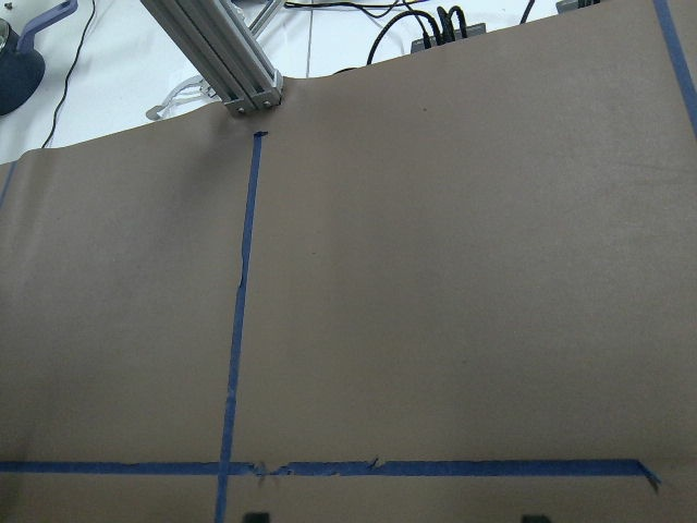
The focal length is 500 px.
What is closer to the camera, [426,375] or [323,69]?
[426,375]

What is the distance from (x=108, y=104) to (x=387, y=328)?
712 millimetres

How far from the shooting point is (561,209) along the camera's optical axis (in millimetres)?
403

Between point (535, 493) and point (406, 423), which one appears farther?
point (406, 423)

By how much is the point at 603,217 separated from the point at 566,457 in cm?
18.0

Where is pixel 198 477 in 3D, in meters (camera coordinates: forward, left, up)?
(0.419, 0.126, -0.182)

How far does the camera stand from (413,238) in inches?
17.29

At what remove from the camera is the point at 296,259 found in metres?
0.472

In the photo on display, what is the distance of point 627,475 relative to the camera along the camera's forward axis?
1.044 feet

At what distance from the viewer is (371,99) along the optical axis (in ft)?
1.699

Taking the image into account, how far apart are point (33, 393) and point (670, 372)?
1.893 feet

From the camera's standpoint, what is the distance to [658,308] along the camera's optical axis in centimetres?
35.0

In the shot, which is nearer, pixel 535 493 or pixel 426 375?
pixel 535 493

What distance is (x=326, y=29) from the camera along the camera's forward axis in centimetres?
73.8

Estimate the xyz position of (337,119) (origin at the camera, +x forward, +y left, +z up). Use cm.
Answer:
(52.5, 1.3, 14.6)

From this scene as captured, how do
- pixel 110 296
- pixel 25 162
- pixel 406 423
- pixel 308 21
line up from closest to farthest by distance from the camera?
1. pixel 406 423
2. pixel 110 296
3. pixel 25 162
4. pixel 308 21

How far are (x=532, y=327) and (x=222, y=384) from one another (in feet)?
0.871

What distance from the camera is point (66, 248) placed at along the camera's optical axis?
594mm

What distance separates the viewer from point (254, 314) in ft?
1.526

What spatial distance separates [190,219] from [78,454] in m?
0.251

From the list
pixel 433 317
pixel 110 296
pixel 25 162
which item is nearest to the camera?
pixel 433 317

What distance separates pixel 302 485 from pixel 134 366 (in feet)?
0.697

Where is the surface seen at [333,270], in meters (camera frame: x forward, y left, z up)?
(0.454, 0.014, -0.010)
